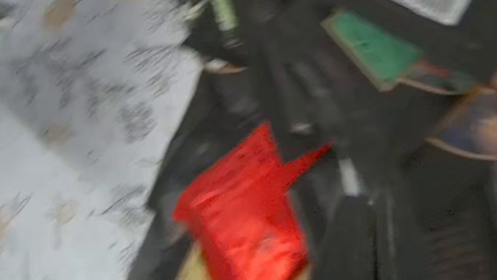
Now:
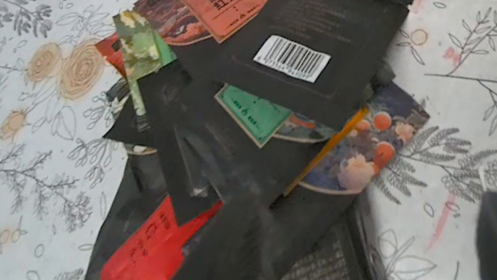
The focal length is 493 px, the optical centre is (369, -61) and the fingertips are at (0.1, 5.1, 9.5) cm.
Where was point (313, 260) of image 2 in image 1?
[441, 227]
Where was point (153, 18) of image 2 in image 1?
out of view
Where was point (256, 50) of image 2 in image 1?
out of view
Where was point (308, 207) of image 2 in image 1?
[438, 166]
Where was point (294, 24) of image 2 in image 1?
out of view
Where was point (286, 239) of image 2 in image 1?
[413, 199]
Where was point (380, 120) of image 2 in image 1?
out of view
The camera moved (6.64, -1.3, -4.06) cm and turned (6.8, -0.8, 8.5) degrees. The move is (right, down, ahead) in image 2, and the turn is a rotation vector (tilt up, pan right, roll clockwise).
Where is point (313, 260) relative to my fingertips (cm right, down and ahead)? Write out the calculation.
Same point in image 1: (441, 227)
Lens distortion: small
With the camera's turn undone = (441, 227) rotated by (-6.8, 0.8, -8.5) degrees = (504, 296)
Shift in x = 504 - 313 = 191 px
Pixels from centre = 504 - 369 = 135 px
Depth = (focal length · move right - pixels from centre · move ahead) / shift = (493 · 6.64 - 135 · (-4.06)) / 191 = (3273.52 - (-548.1)) / 191 = 3821.62 / 191 = 20.0 cm
Right of the camera ≈ -2.3 cm
Down from the camera ≈ 12.1 cm
From the fingertips = (right, down, depth) - fingertips = (-2.3, 12.1, 20.0) - (0.1, 5.1, 9.5) = (-2.4, 7.0, 10.5) cm
Would closing now pinch that exact spot? no
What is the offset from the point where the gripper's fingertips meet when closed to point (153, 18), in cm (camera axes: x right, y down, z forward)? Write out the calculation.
Same point in image 1: out of view, so can't triangulate
Depth by eye ≈ 28.5 cm
Right of the camera ≈ -12.5 cm
Down from the camera ≈ 4.3 cm
From the fingertips = (right, down, depth) - fingertips = (-12.5, 4.3, 28.5) - (0.1, 5.1, 9.5) = (-12.6, -0.8, 19.0) cm
Would closing now pinch that exact spot? no
